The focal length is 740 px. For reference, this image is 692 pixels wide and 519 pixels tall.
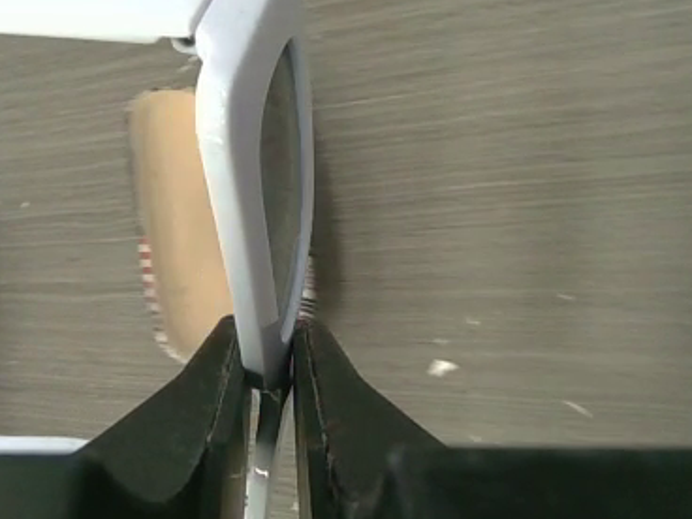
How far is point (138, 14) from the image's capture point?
0.084 meters

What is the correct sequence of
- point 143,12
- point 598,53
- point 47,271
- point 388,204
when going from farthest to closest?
point 47,271 > point 388,204 > point 598,53 > point 143,12

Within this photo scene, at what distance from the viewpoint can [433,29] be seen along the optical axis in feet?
1.291

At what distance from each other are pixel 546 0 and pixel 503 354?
0.176 meters

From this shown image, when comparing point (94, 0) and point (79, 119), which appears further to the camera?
point (79, 119)

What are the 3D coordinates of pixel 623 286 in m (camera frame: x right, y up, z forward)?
(0.124, -0.012, 0.344)

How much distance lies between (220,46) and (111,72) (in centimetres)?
42.8

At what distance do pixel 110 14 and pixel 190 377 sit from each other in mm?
52

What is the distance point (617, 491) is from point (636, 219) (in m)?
0.333

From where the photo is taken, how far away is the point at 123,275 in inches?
17.80

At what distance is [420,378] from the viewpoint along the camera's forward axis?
1.224 feet

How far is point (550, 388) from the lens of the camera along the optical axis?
0.350 metres

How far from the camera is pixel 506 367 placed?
35.8 centimetres

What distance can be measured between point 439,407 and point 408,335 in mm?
38

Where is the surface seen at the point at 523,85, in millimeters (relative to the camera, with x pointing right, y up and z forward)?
(87, 86, 372)

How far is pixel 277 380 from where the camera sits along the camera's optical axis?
12.8cm

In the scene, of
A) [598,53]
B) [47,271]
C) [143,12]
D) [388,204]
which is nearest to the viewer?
[143,12]

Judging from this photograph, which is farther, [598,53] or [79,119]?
[79,119]

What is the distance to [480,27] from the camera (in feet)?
1.260

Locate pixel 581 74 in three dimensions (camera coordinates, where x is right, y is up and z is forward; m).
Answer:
(0.112, 0.089, 0.362)

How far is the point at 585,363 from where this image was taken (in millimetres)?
345

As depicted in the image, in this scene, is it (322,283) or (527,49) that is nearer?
(527,49)

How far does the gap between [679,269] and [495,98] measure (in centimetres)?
11.8
